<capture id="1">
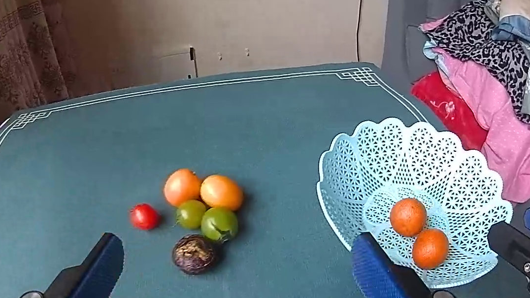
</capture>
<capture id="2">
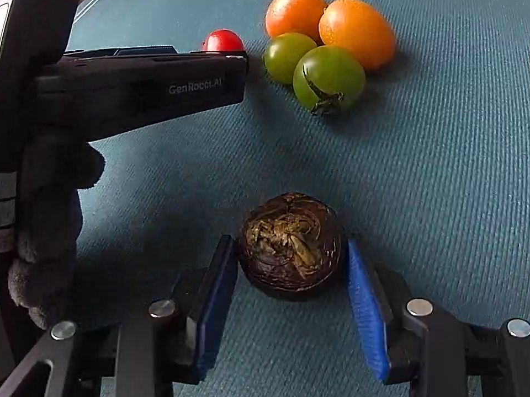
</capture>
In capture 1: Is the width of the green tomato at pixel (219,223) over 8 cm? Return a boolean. false
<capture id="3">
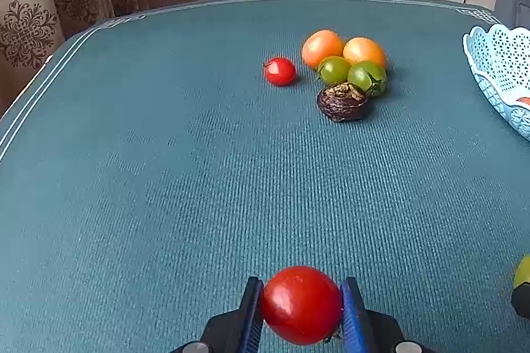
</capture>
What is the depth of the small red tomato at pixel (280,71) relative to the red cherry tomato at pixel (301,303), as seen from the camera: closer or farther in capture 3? farther
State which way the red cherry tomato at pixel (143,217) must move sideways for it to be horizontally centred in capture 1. right
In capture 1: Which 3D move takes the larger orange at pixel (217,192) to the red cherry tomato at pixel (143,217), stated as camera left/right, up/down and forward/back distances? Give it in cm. 7.4 left, 2.5 down and 0.5 back
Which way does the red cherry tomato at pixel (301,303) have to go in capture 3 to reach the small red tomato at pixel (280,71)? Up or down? up
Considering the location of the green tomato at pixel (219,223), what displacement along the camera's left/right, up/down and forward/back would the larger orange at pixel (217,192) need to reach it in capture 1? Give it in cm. 0.3 right, 2.6 down and 2.4 back
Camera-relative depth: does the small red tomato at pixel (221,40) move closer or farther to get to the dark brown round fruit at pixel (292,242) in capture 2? closer
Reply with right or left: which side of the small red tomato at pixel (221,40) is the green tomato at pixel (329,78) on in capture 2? right
